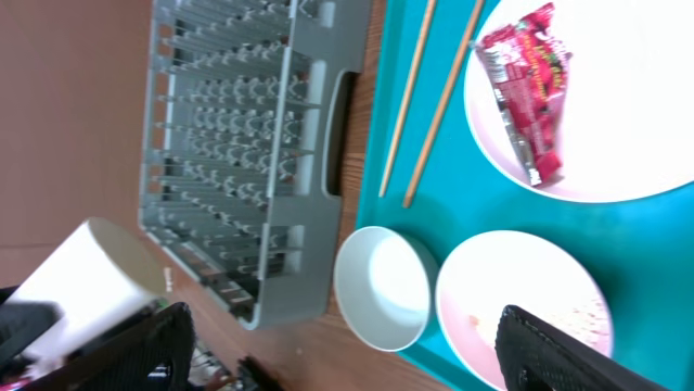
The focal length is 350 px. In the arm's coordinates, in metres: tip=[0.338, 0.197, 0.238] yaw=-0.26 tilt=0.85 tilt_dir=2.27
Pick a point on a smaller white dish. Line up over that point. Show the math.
Smaller white dish: pixel (386, 267)
Where the gripper would land: (551, 247)
Offset right in the image ≈ -0.167 m
Offset up in the image ≈ -0.040 m
Image right, in the arm's axes = (cos(yaw), sin(yaw)) = (cos(-0.26), sin(-0.26)) = (0.966, -0.257)
Image up, in the arm's axes = (-sin(yaw), cos(yaw)) = (0.257, 0.966)
Move = offset right * image right + offset up * image up = -0.167 * (0.966, -0.257) + (-0.040) * (0.257, 0.966) = (-0.172, 0.004) m
New position = tip + move = (0.338, 0.197) + (-0.172, 0.004) = (0.166, 0.201) m
Length of the move = sqrt((-0.172)^2 + 0.004^2) = 0.172 m
Lined up already (within 0.02 m)? 0.172 >= 0.02, so no
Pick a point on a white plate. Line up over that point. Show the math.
White plate: pixel (625, 131)
Where the gripper would land: (551, 247)
Offset right in the image ≈ 0.041 m
Offset up in the image ≈ 0.081 m
Image right, in the arm's axes = (cos(yaw), sin(yaw)) = (cos(-0.26), sin(-0.26)) = (0.966, -0.257)
Image up, in the arm's axes = (-sin(yaw), cos(yaw)) = (0.257, 0.966)
Move = offset right * image right + offset up * image up = 0.041 * (0.966, -0.257) + 0.081 * (0.257, 0.966) = (0.060, 0.068) m
New position = tip + move = (0.338, 0.197) + (0.060, 0.068) = (0.398, 0.265) m
Length of the move = sqrt(0.060^2 + 0.068^2) = 0.091 m
Lined up already (within 0.02 m)? 0.091 >= 0.02, so no
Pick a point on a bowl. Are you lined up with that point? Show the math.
Bowl: pixel (506, 267)
Where the gripper would land: (551, 247)
Offset right in the image ≈ -0.037 m
Offset up in the image ≈ -0.022 m
Image right, in the arm's axes = (cos(yaw), sin(yaw)) = (cos(-0.26), sin(-0.26)) = (0.966, -0.257)
Image up, in the arm's axes = (-sin(yaw), cos(yaw)) = (0.257, 0.966)
Move = offset right * image right + offset up * image up = -0.037 * (0.966, -0.257) + (-0.022) * (0.257, 0.966) = (-0.041, -0.012) m
New position = tip + move = (0.338, 0.197) + (-0.041, -0.012) = (0.297, 0.185) m
Length of the move = sqrt((-0.041)^2 + (-0.012)^2) = 0.043 m
Lined up (within 0.02 m)? 0.043 >= 0.02, so no
